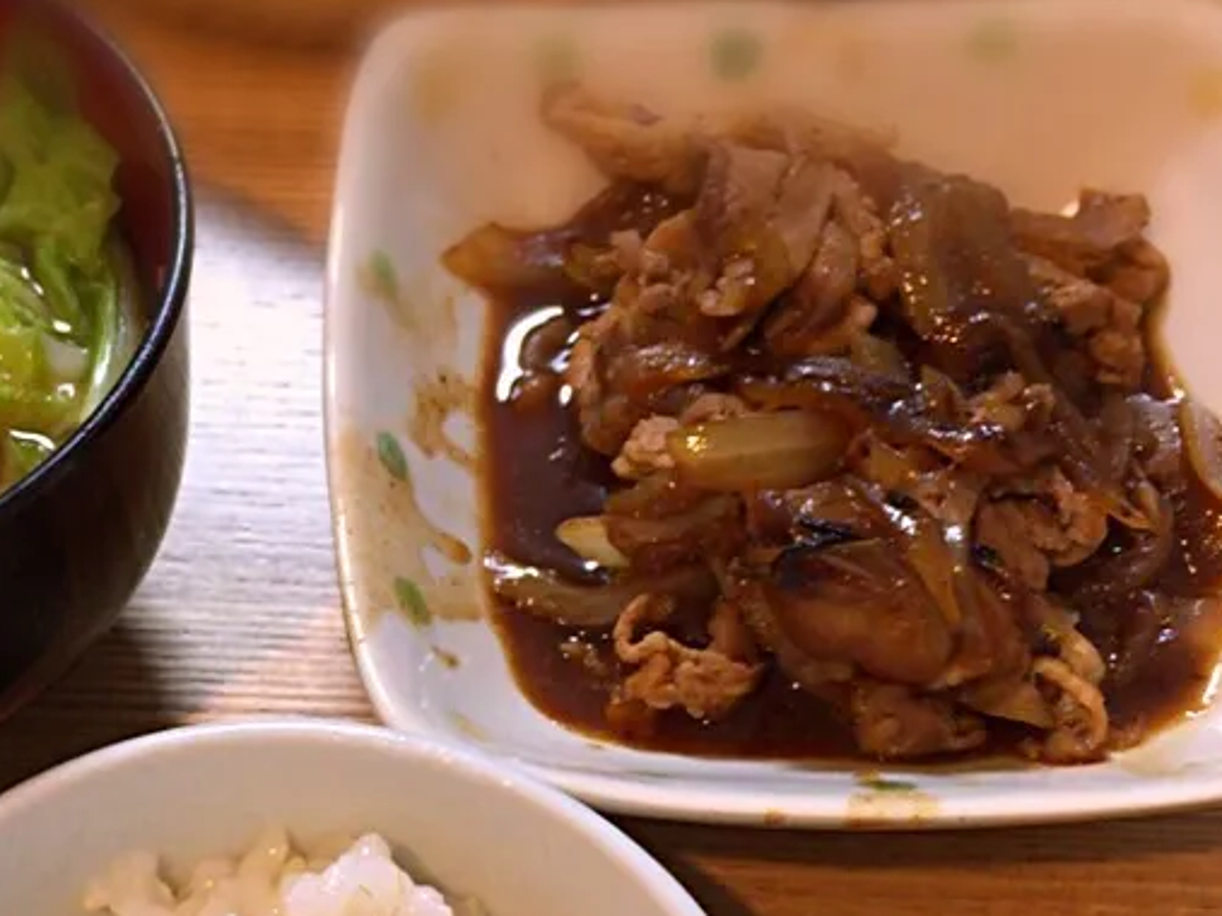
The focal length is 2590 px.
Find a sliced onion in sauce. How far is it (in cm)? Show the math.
Position in the image: (758, 451)
Edges: (673, 456), (844, 444)
Size in pixels = √((844 - 673)² + (456 - 444)²) = 171 px
Physical size ≈ 2.3 cm
Depth = focal length × physical size / size in pixels = 2590 × 2.3 / 171 = 34.8 cm
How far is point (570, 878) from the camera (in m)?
0.299
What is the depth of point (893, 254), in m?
0.365
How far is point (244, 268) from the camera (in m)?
0.398
